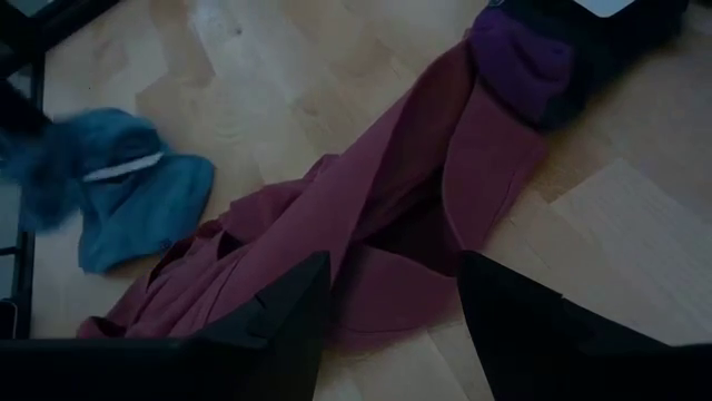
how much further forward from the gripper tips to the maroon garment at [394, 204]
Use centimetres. 6.4
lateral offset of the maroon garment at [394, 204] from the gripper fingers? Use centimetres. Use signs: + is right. 0.6
